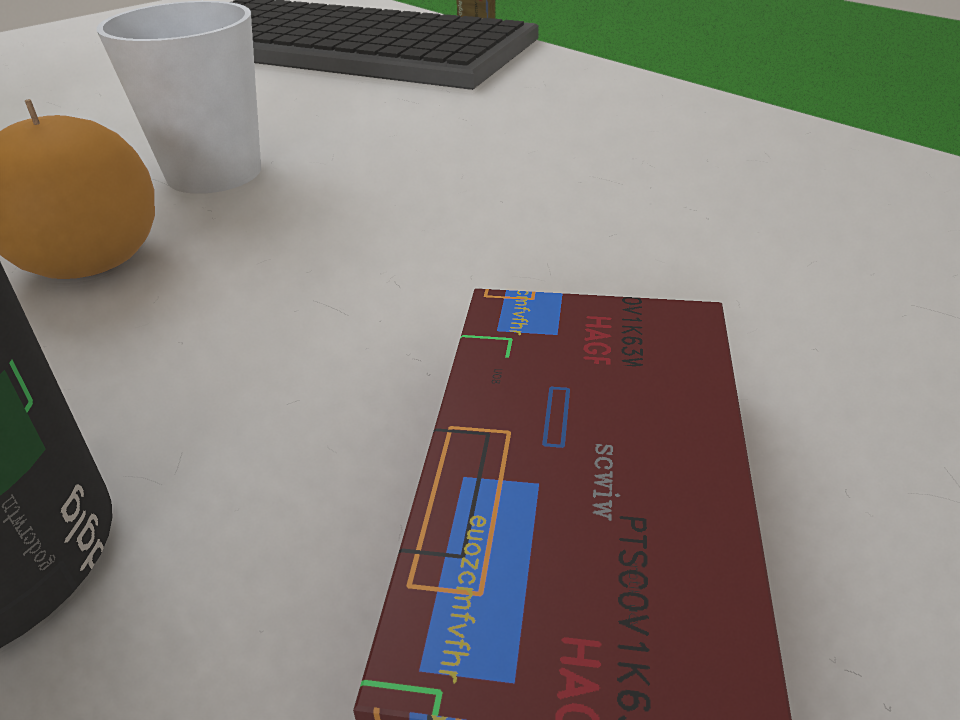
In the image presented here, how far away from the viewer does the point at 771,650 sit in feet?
0.546

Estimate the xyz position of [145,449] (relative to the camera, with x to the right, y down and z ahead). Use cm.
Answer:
(-11.8, 3.1, 27.4)

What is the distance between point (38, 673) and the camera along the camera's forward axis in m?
0.207

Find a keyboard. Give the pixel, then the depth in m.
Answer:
[385, 42], 0.598 m

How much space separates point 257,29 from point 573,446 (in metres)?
0.555

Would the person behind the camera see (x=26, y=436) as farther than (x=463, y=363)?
No

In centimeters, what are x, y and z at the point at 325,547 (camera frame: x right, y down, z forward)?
(-4.7, 5.7, 23.7)

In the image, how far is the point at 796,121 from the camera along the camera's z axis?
49.3 cm

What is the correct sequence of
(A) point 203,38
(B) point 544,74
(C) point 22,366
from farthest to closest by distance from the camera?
(B) point 544,74, (A) point 203,38, (C) point 22,366

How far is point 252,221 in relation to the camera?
40.7 centimetres

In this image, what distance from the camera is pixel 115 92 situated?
57.6 centimetres

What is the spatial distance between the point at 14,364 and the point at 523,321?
15.0 centimetres

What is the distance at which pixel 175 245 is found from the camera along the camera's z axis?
1.278 feet

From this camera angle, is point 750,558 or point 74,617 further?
point 74,617

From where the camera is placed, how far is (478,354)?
252 millimetres

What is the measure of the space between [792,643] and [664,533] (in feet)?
0.171

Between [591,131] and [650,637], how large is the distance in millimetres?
382

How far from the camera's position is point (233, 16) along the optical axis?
42.8 centimetres
